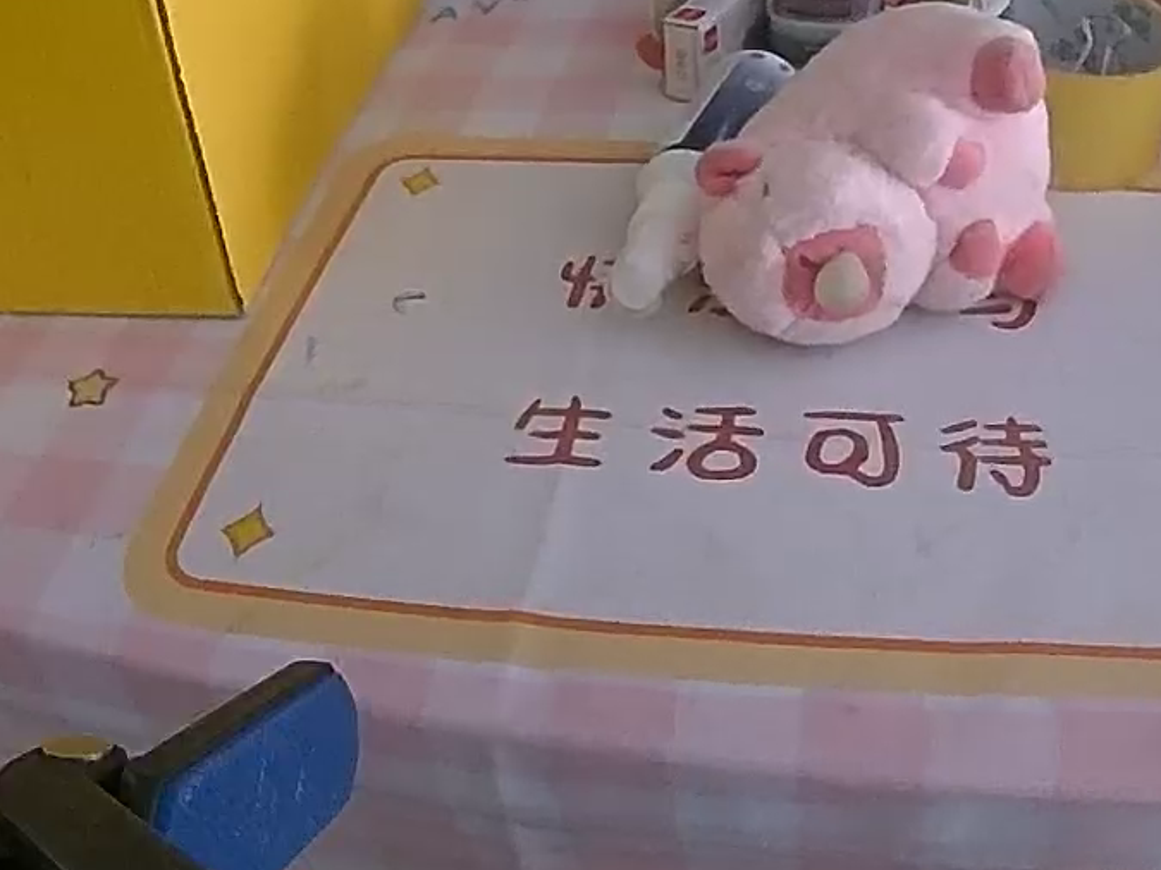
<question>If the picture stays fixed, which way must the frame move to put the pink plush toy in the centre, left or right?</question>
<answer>right</answer>
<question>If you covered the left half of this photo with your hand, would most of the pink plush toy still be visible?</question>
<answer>yes</answer>
